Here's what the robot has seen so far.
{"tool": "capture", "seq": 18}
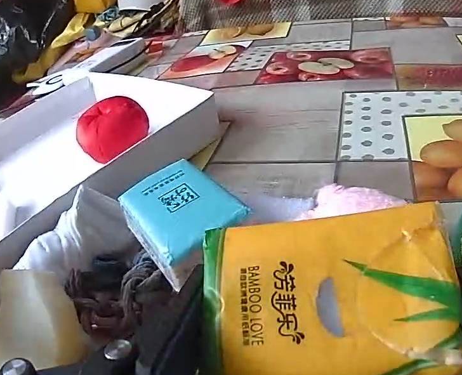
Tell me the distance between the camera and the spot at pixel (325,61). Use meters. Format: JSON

{"value_m": 0.460}

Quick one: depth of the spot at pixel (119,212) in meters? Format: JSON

{"value_m": 0.242}

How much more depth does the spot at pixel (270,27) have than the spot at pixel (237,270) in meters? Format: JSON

{"value_m": 0.537}

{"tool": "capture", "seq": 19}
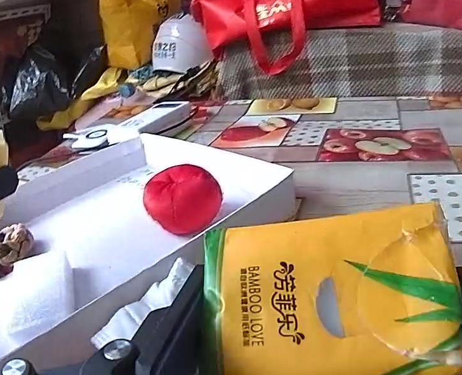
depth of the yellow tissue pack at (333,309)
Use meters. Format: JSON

{"value_m": 0.092}

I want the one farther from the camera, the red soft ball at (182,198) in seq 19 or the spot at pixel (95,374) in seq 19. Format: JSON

{"value": "red soft ball at (182,198) in seq 19"}

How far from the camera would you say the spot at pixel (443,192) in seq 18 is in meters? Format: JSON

{"value_m": 0.232}

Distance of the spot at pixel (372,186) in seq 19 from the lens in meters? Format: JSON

{"value_m": 0.372}

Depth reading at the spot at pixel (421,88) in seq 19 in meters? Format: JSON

{"value_m": 0.700}

